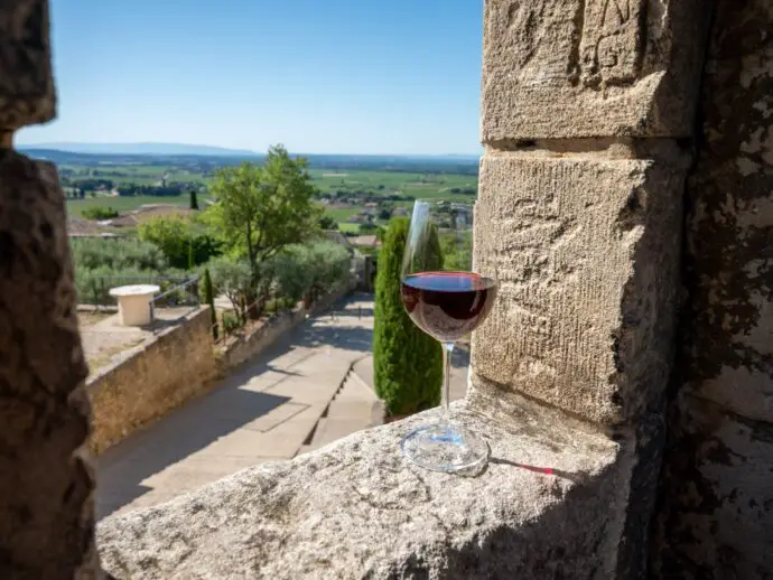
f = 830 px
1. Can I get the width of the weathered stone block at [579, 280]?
16.4 cm
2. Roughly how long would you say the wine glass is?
22.1 cm
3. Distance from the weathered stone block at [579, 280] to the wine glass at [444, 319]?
11.9 cm
